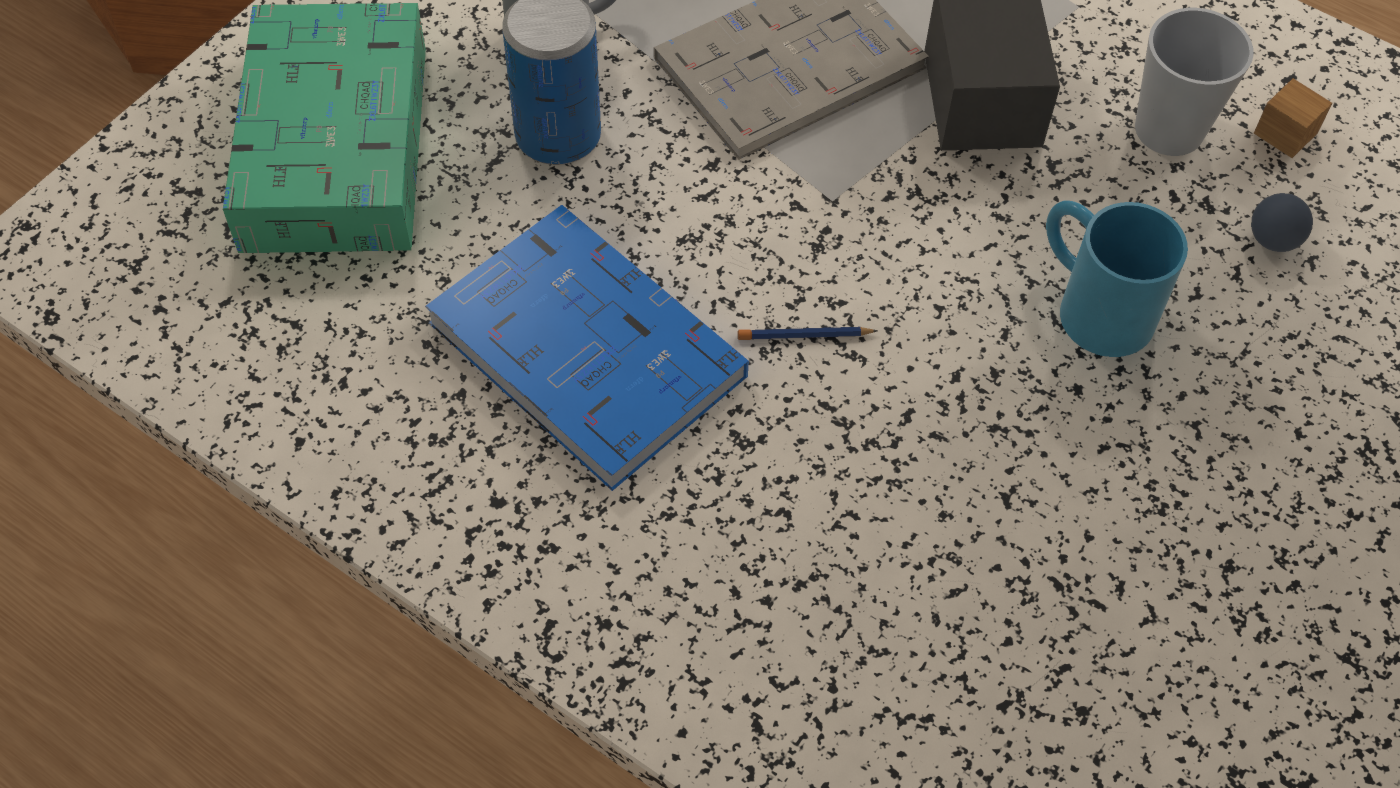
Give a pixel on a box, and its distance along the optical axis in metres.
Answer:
[991, 73], 1.253 metres

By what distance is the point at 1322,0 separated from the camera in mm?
2631

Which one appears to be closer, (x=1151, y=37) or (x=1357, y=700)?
(x=1357, y=700)

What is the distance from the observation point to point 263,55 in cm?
127.4

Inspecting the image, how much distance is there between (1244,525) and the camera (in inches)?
44.74

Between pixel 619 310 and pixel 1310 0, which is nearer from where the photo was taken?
pixel 619 310

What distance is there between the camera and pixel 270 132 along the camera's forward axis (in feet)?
4.049

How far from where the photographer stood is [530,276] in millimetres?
1209

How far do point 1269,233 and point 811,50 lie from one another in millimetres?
373

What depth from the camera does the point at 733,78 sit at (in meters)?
1.321

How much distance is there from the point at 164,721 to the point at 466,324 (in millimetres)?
1015

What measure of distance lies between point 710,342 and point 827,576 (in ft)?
0.609

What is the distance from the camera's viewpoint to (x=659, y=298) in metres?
1.200

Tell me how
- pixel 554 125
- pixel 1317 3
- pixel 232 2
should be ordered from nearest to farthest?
pixel 554 125 < pixel 232 2 < pixel 1317 3

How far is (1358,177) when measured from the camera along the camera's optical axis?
129.7cm

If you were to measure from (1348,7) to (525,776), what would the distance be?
1.715 m

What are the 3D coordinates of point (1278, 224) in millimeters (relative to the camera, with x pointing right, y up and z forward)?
(415, 122, 1226)

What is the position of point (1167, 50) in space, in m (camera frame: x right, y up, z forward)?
(0.352, 0.258, 1.285)

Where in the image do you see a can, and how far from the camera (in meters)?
(553, 79), 1.206 meters
